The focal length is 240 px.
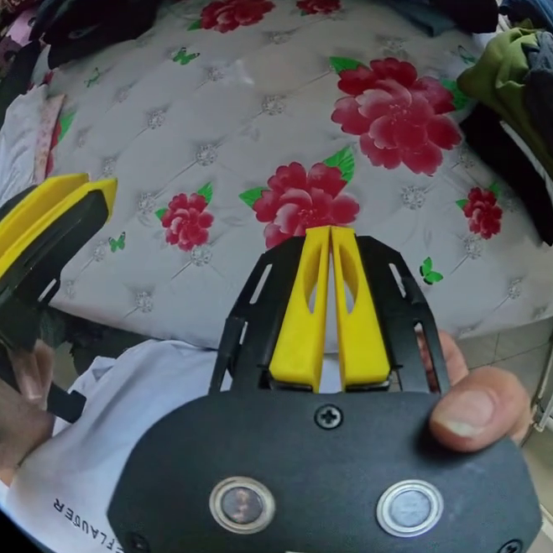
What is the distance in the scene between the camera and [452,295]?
11.27 inches

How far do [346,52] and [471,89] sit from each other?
212mm

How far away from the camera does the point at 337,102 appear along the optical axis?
0.274 m

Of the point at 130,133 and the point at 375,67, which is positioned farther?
the point at 130,133

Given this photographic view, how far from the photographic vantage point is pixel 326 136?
28.4cm

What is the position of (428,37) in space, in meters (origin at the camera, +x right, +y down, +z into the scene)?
(0.268, -0.442, 0.222)

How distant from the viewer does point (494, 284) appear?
274mm

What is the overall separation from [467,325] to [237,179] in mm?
420

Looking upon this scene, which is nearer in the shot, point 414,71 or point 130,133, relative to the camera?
point 414,71

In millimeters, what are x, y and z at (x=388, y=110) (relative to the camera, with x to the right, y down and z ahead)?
(161, -244, 263)

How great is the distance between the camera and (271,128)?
0.294 metres

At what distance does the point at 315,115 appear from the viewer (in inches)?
11.10

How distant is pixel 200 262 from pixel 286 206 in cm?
14.3

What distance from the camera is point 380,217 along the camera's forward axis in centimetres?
29.0

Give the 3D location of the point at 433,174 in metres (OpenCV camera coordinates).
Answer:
(0.226, -0.142, 0.268)

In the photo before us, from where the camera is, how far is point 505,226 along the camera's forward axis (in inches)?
10.16

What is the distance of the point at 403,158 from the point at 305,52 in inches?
9.54

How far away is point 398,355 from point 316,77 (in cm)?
38.7

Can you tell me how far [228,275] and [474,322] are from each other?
389 mm

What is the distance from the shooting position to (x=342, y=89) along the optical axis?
269mm
